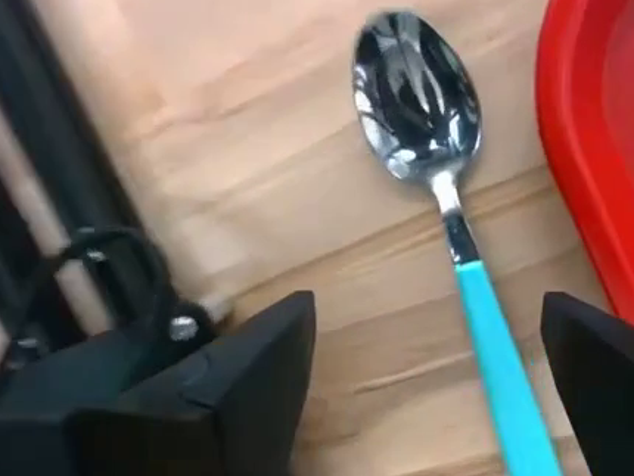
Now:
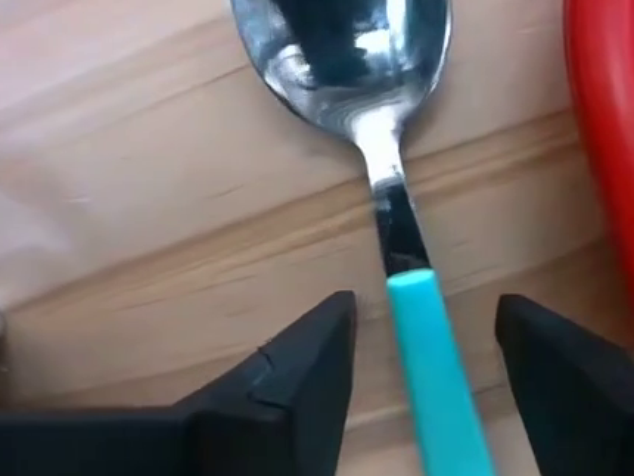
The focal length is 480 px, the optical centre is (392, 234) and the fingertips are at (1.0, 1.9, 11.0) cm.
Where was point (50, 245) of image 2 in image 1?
[258, 257]
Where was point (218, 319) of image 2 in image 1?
[356, 297]
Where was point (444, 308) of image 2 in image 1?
[491, 286]
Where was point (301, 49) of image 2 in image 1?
[398, 137]
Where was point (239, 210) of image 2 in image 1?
[365, 231]
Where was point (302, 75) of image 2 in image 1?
[400, 151]
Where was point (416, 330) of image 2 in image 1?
[475, 300]
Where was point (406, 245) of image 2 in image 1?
[463, 247]
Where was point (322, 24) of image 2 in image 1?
[408, 127]
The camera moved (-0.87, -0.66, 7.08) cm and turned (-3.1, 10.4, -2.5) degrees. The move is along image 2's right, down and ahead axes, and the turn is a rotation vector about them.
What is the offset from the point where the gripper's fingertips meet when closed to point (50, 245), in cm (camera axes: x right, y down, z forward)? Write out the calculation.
Match in image 1: (258, 257)
Lens distortion: small
Corrected for the turn = (258, 257) rotated by (3.1, -10.4, 2.5) degrees = (158, 223)
Disparity in x = 158 - 50 = 108 px
Pixels from centre = 158 - 392 = -234 px
Depth = (focal length * move right - pixels from centre * move ahead) / disparity = (480 * (-0.87) - (-234) * 7.08) / 108 = (-417.6 - (-1656.72)) / 108 = 1239.12 / 108 = 11.5 cm
Right of the camera = (x - centre x) * depth / focal length = (50 - 392) * 11.5 / 480 = -8.2 cm
Down from the camera = (y - centre y) * depth / focal length = (245 - 234) * 11.5 / 480 = 0.3 cm
Offset = (right, down, depth) - fingertips = (-8.2, 0.3, 11.5) - (1.0, 1.9, 11.0) = (-9.2, -1.6, 0.5) cm
Between the fingers? no
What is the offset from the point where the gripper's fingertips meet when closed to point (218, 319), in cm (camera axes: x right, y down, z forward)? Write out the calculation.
Match in image 1: (356, 297)
Lens distortion: small
Corrected for the turn = (356, 297) rotated by (3.1, -10.4, 2.5) degrees = (264, 269)
Disparity in y = 269 - 319 = -50 px
Pixels from centre = 269 - 234 = 35 px
Depth = (focal length * move down - pixels from centre * move ahead) / disparity = (480 * (-0.66) - 35 * 7.08) / (-50) = (-316.8 - 247.8) / (-50) = -564.6 / (-50) = 11.3 cm
Right of the camera = (x - centre x) * depth / focal length = (218 - 392) * 11.3 / 480 = -4.1 cm
Down from the camera = (y - centre y) * depth / focal length = (319 - 234) * 11.3 / 480 = 2.0 cm
Offset = (right, down, depth) - fingertips = (-4.1, 2.0, 11.3) - (1.0, 1.9, 11.0) = (-5.1, 0.1, 0.3) cm
Between the fingers? no
